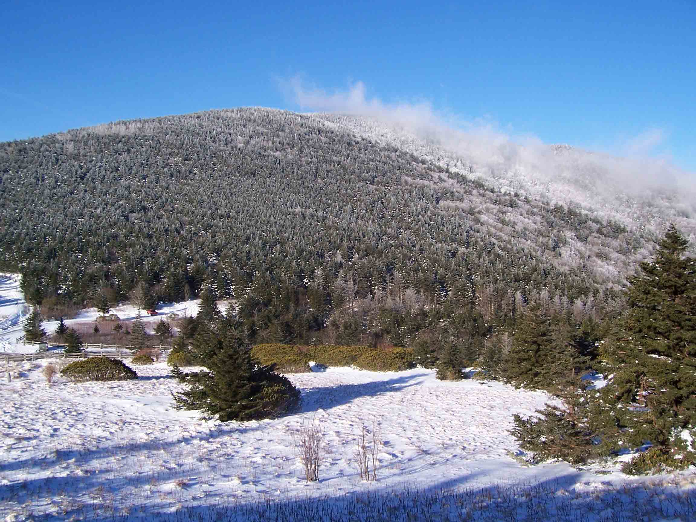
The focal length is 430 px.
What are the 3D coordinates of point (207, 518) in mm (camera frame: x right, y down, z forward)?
(-1670, 3061, 5086)

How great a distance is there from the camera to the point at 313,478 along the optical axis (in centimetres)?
679

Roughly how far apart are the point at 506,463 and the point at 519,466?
1.21 feet

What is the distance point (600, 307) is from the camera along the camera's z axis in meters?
52.6

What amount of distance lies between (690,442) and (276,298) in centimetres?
4764

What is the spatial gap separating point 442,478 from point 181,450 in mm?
5089

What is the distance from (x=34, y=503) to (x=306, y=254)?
69552 mm

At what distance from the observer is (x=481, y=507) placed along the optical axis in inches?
210

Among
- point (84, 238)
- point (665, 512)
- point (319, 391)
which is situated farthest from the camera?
point (84, 238)

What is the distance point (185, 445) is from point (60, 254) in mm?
67519

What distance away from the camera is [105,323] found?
45.9m

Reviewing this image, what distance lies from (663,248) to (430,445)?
626 centimetres

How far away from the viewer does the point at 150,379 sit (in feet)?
57.2

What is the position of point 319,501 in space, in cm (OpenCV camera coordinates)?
(-39, 323, 574)

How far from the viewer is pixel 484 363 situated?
22047 millimetres

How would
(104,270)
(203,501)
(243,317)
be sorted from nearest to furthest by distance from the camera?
(203,501) → (243,317) → (104,270)

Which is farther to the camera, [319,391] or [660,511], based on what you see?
[319,391]

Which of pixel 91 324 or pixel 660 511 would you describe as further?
pixel 91 324

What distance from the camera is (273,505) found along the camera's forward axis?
5531mm

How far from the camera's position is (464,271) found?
6581cm

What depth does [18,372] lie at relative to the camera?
687 inches

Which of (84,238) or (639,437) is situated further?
(84,238)

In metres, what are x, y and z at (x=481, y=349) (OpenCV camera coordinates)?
(8.54, 5.65, 27.42)
